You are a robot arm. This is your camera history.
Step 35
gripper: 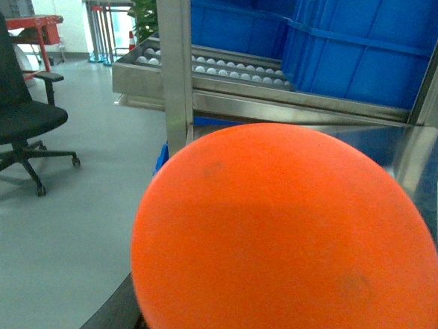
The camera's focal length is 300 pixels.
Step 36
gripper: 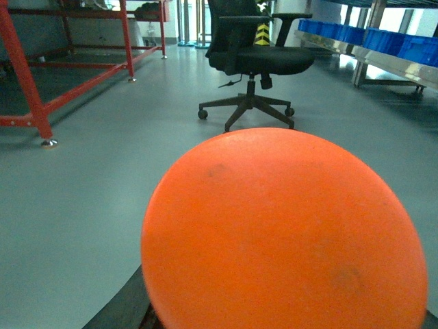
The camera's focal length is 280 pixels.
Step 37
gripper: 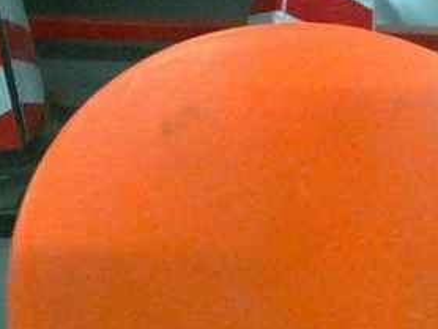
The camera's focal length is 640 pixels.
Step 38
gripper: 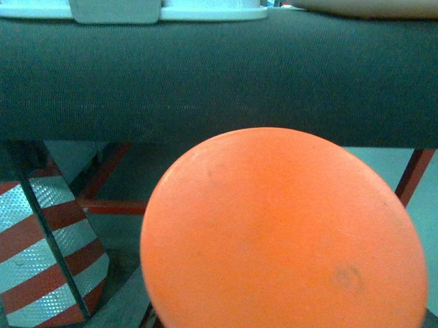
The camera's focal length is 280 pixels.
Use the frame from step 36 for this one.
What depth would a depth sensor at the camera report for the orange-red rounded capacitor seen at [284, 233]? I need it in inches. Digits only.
2.6
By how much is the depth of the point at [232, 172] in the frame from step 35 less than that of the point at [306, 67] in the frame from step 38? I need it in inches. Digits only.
4.1
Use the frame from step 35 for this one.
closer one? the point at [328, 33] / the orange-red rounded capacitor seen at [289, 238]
orange-red rounded capacitor seen at [289, 238]
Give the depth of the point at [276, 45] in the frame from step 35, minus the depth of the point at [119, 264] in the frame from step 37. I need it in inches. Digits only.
44.0
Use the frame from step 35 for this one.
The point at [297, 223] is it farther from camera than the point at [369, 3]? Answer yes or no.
no
